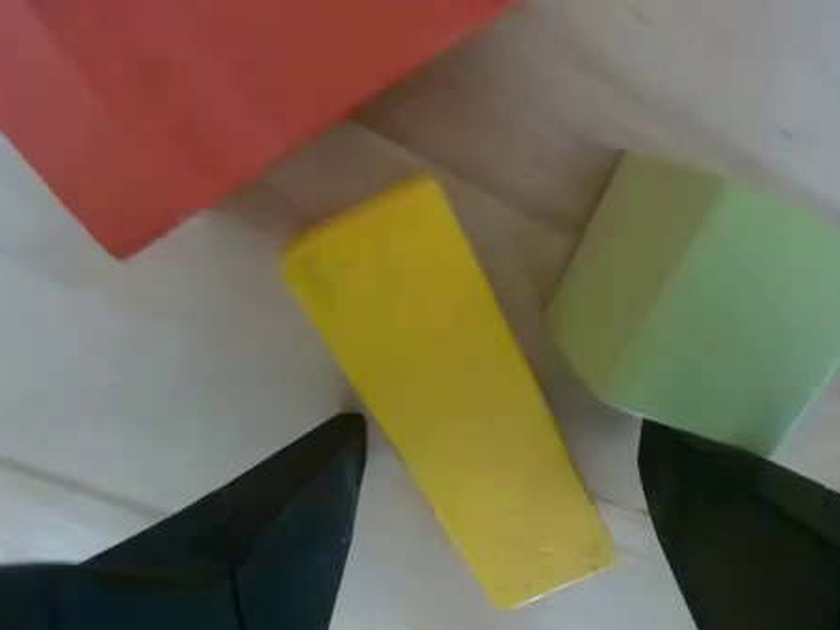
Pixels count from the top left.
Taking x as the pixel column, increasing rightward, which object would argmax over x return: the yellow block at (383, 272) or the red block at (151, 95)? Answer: The yellow block
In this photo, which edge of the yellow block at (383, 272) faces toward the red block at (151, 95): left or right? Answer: Left
